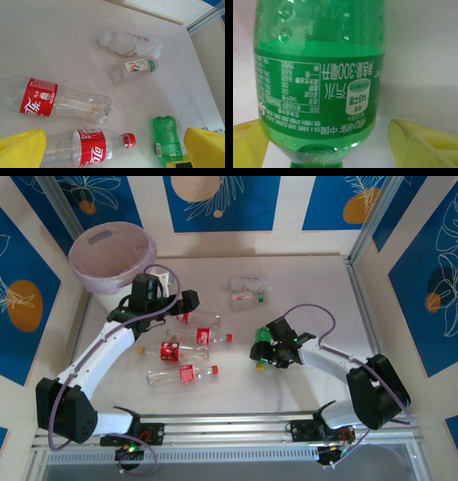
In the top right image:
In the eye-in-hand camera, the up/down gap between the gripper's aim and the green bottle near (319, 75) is 0.044m up.
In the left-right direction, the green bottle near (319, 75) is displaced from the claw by 0.004m left.
